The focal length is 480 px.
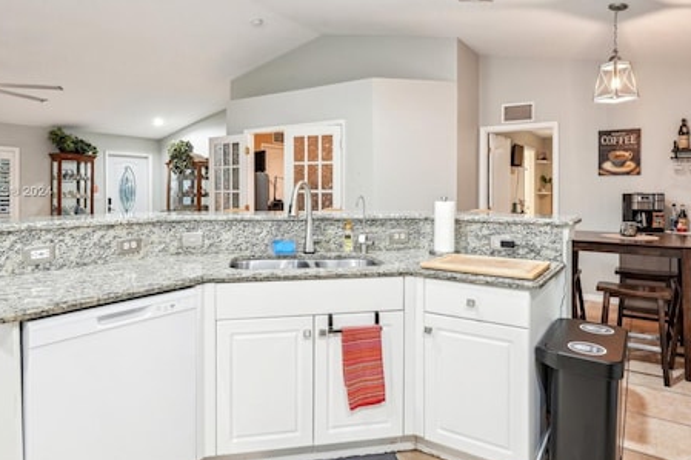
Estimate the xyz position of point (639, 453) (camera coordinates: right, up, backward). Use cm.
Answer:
(141, -106, -240)

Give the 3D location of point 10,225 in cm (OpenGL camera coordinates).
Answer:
(-133, 2, -193)

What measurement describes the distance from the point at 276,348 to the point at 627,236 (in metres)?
2.87

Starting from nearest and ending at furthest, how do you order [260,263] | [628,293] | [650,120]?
[260,263] → [628,293] → [650,120]

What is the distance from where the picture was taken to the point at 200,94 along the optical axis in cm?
714

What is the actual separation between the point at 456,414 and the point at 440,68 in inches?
144

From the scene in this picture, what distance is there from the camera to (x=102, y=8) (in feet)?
14.1

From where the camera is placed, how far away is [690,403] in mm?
2910

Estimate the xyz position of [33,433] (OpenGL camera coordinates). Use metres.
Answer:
(-0.95, -0.61, -1.53)

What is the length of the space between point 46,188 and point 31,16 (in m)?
4.36

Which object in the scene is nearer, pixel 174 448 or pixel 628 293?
pixel 174 448

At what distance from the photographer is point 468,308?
81.5 inches

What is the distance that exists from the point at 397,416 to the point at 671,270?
3.76 meters

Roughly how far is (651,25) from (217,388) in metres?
4.03

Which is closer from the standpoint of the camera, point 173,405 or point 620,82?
point 173,405

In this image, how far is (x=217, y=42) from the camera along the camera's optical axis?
531cm

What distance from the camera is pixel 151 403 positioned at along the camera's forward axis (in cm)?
185

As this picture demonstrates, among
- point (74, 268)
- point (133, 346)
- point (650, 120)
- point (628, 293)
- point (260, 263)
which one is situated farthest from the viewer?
point (650, 120)

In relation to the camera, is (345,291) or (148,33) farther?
(148,33)

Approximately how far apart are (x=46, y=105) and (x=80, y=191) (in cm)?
186

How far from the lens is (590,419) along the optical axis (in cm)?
187

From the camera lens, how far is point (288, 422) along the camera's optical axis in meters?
2.16

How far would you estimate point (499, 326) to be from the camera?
201 cm
